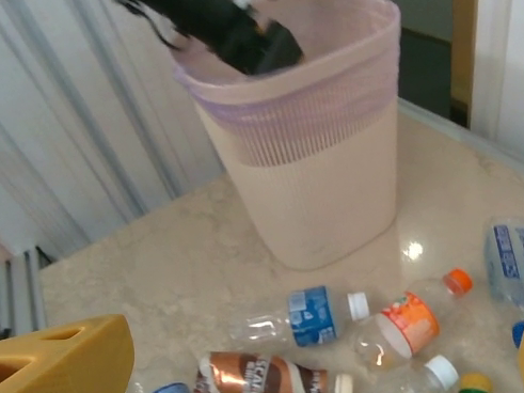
Q: How far does the blue-labelled bottle located at 303,316 sit from the gripper fingertips in m? Reply in plain English.
A: roughly 0.389 m
Q: What's the forward offset of the bin located at 314,186 from the fingertips along the tool axis in m? Reply in plain English.
A: 0.364 m along the approach axis.
Q: Lateral offset direction of the bin located at 314,186 relative to the TCP: left or right? Reply in plain English.
A: It's left for the bin located at 314,186.
